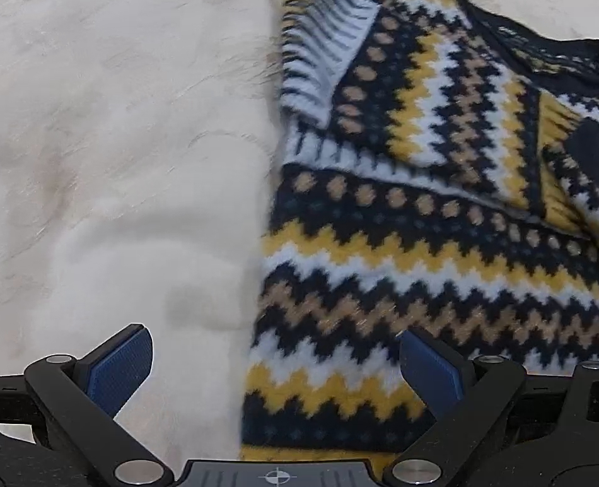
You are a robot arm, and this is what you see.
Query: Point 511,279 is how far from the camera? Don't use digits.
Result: twenty-three centimetres
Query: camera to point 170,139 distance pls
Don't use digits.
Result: twenty-three centimetres
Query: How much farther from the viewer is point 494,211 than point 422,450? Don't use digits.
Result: nineteen centimetres
